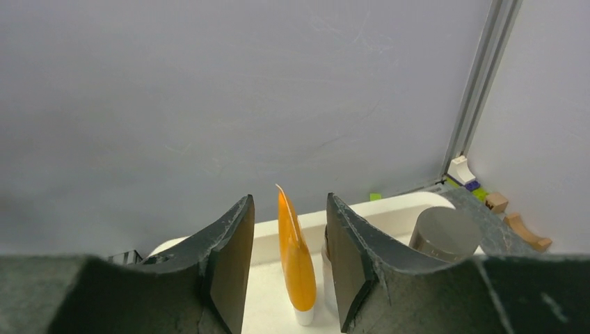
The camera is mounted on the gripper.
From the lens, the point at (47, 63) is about 36.7 centimeters away.
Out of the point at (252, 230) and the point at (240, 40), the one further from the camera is the point at (240, 40).
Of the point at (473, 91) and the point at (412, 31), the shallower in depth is the point at (412, 31).
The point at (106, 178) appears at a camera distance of 48.4 centimeters.
